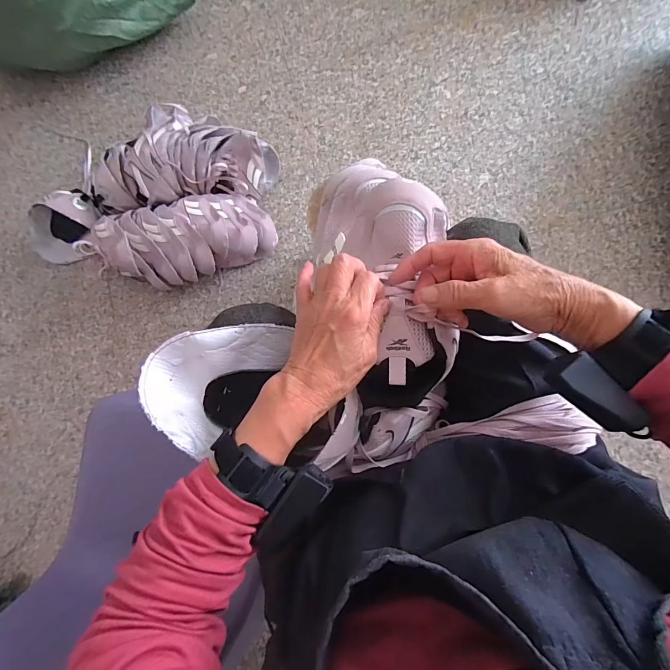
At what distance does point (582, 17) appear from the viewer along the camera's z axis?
2.897 feet

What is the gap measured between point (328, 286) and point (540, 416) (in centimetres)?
26.0

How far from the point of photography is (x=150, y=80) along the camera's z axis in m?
1.01

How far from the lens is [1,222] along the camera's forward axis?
3.305 ft

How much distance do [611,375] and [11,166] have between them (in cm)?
144.8

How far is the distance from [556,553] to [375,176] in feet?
1.31

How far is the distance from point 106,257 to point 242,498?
79.1 cm

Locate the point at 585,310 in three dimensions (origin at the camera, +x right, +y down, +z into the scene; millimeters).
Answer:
(190, -18, 276)

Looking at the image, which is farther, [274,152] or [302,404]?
[274,152]

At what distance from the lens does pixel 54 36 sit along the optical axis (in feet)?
2.95

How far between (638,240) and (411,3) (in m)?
0.82

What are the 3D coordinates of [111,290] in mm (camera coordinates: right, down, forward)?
(-584, -116, 952)

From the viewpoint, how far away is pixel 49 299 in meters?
0.98

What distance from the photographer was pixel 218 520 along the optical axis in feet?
0.90

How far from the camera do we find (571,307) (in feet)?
0.92

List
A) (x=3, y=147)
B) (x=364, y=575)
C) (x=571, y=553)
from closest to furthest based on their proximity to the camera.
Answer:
1. (x=364, y=575)
2. (x=571, y=553)
3. (x=3, y=147)

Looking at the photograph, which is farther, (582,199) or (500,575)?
(582,199)

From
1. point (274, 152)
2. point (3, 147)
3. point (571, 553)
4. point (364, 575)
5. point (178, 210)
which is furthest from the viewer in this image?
point (3, 147)

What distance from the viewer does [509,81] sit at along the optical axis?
897 mm

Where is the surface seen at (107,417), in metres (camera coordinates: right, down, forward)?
(-0.382, 0.139, 0.613)

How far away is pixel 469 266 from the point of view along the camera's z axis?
31.0 cm

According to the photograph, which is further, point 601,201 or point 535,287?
point 601,201

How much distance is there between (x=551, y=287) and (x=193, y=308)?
837 millimetres
